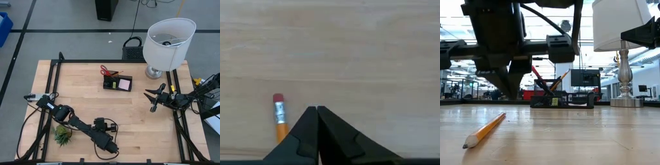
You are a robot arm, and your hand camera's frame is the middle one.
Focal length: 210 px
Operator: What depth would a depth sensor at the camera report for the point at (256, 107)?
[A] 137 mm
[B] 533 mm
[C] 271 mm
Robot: A
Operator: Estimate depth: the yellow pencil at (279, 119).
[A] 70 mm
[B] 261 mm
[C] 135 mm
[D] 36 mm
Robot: C
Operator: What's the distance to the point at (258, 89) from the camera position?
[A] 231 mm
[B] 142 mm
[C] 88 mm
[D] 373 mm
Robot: B
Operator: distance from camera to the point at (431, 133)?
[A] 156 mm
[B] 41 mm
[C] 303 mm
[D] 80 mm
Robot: A
